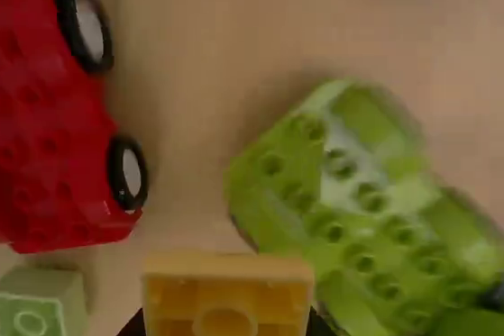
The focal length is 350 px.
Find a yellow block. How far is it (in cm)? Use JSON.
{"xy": [226, 298], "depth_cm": 6.7}
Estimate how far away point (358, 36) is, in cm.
11.4
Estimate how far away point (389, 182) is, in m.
0.109
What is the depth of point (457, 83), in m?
0.117
